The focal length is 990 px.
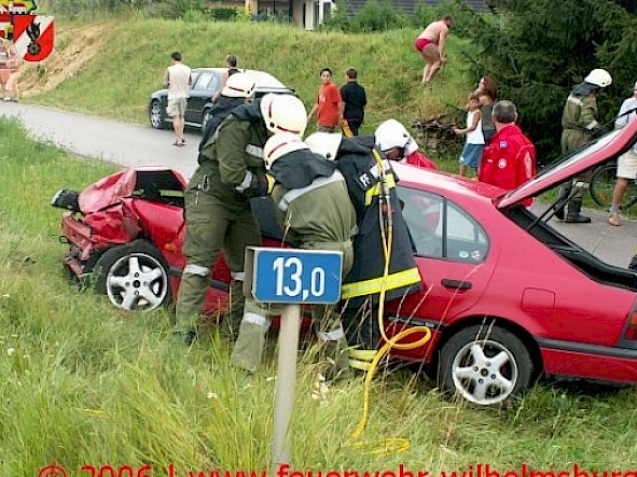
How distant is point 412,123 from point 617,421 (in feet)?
48.5

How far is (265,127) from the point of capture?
6.31 metres

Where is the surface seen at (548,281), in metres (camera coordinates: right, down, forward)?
(1.38, 0.26, 5.96)

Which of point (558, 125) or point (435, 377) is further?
point (558, 125)

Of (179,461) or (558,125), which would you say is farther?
(558,125)

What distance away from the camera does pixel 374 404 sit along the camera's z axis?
5142 millimetres

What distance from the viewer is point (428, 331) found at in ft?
19.6

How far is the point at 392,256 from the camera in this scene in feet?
19.3

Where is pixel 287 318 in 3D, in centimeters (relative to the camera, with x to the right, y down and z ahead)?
(-11, 29, 360)

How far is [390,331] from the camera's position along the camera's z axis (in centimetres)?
604

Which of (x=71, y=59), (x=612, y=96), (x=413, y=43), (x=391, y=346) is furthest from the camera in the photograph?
(x=71, y=59)

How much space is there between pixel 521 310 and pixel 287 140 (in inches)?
69.2

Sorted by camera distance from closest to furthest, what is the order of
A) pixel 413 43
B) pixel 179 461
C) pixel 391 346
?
pixel 179 461 < pixel 391 346 < pixel 413 43

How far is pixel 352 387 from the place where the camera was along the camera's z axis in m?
4.87

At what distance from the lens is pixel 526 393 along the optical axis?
6005 mm

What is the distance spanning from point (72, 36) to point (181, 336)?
34.5 meters

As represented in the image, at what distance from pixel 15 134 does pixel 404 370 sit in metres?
11.8

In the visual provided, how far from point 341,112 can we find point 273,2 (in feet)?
126

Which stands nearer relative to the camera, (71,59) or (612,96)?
(612,96)

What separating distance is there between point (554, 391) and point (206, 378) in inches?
100

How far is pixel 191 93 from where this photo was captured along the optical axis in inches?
894

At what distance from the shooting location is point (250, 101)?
670 cm

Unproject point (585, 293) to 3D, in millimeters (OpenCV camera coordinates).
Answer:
(1608, 331, 5944)
